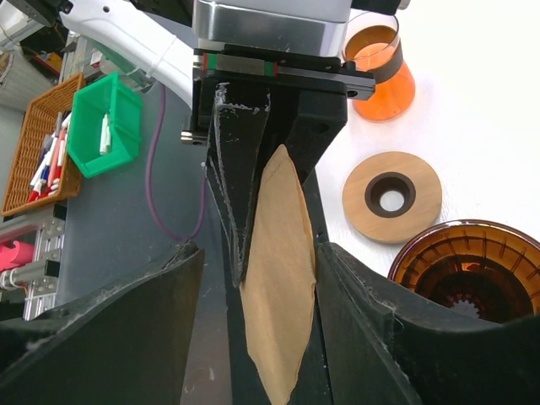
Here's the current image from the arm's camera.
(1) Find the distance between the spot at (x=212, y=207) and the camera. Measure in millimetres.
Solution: 599 millimetres
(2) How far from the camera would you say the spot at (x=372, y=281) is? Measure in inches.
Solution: 3.8 inches
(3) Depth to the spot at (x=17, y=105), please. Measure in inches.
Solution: 92.5 inches
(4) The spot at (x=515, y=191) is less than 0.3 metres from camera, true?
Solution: No
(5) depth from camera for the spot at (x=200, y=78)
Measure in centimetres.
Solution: 14.9 centimetres
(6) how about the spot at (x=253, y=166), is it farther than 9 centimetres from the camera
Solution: Yes
